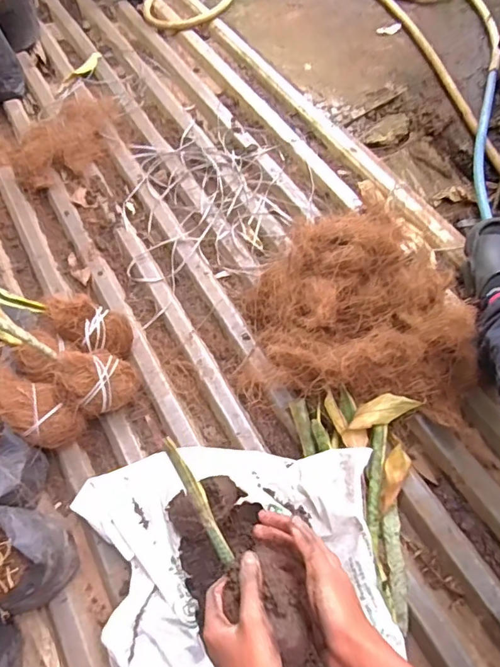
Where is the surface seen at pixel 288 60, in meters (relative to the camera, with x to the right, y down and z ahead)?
(0.091, -0.653, 1.201)

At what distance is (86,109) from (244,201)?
1.446 feet

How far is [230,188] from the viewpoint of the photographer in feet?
3.323

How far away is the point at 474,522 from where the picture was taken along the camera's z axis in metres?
0.678

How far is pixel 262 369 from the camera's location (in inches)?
31.72

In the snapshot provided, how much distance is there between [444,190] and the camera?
1.012 metres

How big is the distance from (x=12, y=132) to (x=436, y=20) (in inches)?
43.00

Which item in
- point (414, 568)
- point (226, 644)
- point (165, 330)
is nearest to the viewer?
point (226, 644)

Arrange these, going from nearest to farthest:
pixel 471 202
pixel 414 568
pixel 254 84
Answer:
pixel 414 568, pixel 471 202, pixel 254 84

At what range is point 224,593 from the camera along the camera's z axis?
494mm

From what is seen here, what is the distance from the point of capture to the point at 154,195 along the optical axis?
102.3cm

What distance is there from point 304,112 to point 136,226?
0.461m

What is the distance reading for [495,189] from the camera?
0.973 metres

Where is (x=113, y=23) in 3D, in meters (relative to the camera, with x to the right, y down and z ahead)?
(-0.372, -0.845, 1.364)

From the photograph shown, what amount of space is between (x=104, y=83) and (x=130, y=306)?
0.674 metres

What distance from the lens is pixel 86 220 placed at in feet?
3.311

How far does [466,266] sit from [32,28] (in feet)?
4.124

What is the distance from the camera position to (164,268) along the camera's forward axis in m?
0.936

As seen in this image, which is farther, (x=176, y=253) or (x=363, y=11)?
(x=363, y=11)

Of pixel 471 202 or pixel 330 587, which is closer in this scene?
pixel 330 587

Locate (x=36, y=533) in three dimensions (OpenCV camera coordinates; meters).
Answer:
(-0.268, 0.252, 0.630)

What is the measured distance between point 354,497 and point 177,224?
0.629 metres

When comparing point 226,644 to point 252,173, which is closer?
point 226,644
